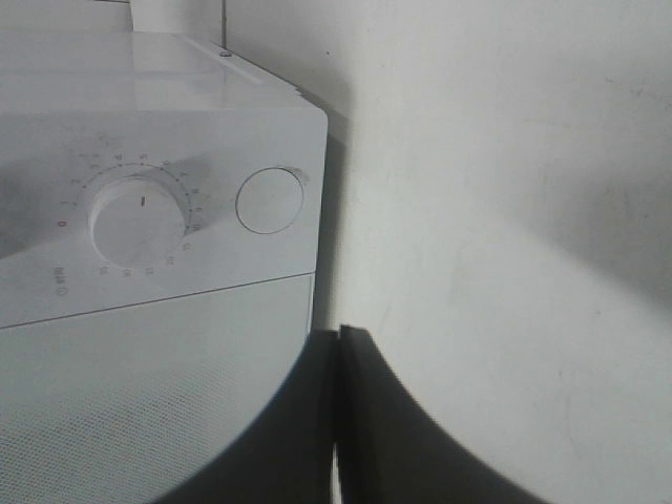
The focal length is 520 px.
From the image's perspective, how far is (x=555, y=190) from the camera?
0.16 metres

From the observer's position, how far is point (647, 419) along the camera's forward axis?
0.14m

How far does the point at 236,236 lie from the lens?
25.9cm

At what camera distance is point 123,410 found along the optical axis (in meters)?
0.27

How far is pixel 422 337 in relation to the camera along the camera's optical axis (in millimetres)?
229

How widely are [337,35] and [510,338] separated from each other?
6.91 inches

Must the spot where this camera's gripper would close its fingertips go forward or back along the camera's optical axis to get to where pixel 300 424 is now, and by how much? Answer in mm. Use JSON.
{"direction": "back", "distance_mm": 42}

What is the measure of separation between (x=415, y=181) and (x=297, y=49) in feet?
0.47

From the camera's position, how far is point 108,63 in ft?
0.99

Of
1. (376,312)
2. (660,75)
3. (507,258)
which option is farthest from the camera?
(376,312)

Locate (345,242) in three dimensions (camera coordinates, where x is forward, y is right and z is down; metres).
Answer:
(0.288, 0.005, 0.006)

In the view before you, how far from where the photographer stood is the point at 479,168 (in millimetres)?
185

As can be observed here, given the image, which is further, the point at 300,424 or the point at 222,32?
the point at 222,32

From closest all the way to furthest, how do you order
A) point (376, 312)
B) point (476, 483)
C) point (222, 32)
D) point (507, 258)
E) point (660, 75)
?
point (476, 483) < point (660, 75) < point (507, 258) < point (376, 312) < point (222, 32)

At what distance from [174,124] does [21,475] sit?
0.631 ft

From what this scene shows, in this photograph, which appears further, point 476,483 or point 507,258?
point 507,258

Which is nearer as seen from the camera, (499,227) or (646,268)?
(646,268)

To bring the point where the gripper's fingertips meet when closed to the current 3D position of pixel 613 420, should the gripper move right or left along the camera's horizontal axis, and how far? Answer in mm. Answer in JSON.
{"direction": "right", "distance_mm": 77}

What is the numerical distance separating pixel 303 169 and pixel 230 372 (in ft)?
0.40

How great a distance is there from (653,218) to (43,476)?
295 millimetres

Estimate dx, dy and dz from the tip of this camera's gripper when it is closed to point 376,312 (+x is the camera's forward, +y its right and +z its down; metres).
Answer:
(0.144, 0.020, 0.010)

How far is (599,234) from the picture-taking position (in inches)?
5.70

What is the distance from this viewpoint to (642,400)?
0.454ft

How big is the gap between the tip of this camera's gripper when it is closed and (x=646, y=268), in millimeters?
82

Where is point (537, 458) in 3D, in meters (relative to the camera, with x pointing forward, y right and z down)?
(0.175, 0.066, 0.075)

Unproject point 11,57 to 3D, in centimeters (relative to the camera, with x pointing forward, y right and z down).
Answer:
(29.0, -17.8, -9.6)

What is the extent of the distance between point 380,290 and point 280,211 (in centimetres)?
6.4
